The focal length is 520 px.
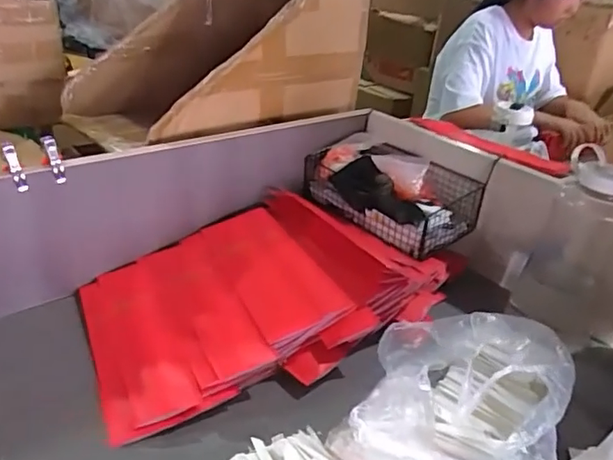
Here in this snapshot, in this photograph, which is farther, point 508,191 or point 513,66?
point 513,66

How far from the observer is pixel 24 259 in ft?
2.20

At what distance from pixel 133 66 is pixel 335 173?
1.721ft

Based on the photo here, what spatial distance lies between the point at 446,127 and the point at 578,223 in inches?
13.41

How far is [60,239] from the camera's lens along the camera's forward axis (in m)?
0.69

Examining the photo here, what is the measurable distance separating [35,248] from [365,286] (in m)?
0.45

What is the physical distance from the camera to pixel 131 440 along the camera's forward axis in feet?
1.79

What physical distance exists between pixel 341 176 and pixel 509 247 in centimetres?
30.1

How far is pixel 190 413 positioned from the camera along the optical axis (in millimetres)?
571

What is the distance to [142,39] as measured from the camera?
105.5cm

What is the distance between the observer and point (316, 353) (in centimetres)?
66.6

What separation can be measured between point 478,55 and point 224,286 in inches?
45.71

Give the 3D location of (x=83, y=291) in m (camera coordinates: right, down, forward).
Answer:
(-0.327, 0.090, 0.741)

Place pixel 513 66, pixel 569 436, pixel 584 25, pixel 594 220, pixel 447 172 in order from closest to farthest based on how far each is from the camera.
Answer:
1. pixel 569 436
2. pixel 594 220
3. pixel 447 172
4. pixel 513 66
5. pixel 584 25

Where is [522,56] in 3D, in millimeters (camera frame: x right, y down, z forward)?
(621, -503, 1563)

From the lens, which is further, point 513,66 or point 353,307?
point 513,66

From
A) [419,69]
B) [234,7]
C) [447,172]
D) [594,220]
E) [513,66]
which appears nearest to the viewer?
[594,220]

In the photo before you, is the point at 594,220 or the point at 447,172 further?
the point at 447,172

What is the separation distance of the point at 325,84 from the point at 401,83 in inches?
59.49

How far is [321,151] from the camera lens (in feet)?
3.12

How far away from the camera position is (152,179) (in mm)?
755

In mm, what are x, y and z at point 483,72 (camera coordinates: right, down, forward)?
(499, -446, 1520)

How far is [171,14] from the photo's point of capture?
3.618ft
